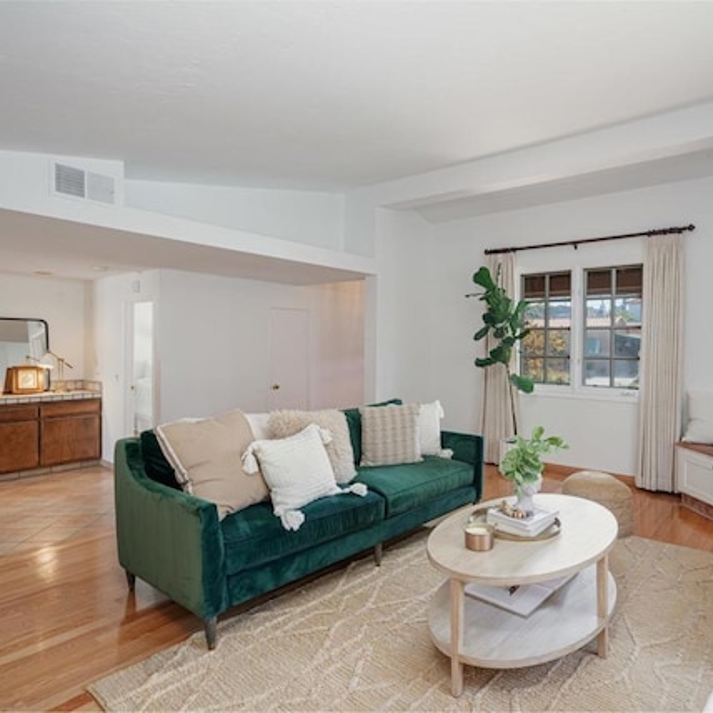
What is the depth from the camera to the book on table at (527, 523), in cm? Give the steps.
Edge pixels: (485, 520), (555, 522)
Actual span across the line of sight ≈ 33.7 cm
Span in pixels = √((555 − 485)² + (522 − 520)²) = 70 px
Focal length ≈ 480 px
Distance = focal length × actual span ÷ span in pixels = 480 × 33.7 ÷ 70 = 231.1 cm
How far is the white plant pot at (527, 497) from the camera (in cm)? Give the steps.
Edge pixels: (536, 477), (529, 513)
Actual span across the line of sight ≈ 18.7 cm
Span in pixels = √((536 − 529)² + (513 − 477)²) = 37 px
Distance = focal length × actual span ÷ span in pixels = 480 × 18.7 ÷ 37 = 242.6 cm
